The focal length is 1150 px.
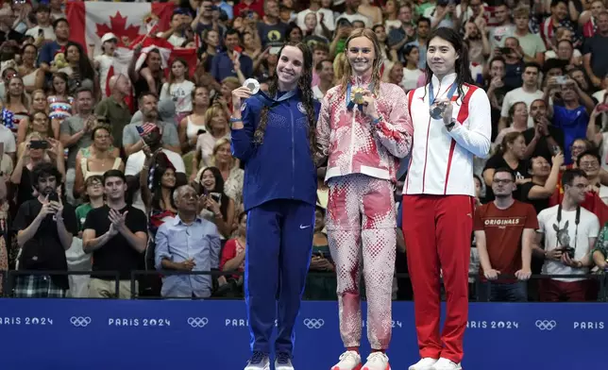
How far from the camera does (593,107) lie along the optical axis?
40.9ft

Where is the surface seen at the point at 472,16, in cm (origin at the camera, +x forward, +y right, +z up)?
(1465, 215, 215)

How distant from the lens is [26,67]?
13656 mm

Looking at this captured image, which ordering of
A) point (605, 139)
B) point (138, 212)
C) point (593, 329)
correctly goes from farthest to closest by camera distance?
1. point (605, 139)
2. point (138, 212)
3. point (593, 329)

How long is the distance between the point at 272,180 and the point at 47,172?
146 inches

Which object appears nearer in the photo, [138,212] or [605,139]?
[138,212]

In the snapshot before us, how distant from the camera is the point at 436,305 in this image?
22.5 feet

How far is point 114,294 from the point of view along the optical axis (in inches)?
366

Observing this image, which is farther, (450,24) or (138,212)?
(450,24)

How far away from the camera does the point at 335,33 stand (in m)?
14.4

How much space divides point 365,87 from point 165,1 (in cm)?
937

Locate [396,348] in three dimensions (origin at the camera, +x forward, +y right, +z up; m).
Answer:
(8.42, 0.68, -1.20)

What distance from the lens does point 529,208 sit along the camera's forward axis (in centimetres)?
948

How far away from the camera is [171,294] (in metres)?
9.16

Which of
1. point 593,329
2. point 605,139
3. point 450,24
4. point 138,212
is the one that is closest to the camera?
point 593,329

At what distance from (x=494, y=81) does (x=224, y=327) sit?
214 inches

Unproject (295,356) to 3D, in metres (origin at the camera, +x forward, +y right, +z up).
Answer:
(8.51, -0.06, -1.27)

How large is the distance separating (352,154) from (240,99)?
0.75m

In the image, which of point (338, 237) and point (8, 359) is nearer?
point (338, 237)

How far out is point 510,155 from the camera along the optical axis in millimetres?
11219

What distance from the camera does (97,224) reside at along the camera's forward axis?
9805 mm

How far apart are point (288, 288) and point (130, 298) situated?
7.43 ft

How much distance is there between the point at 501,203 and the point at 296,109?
3.12m
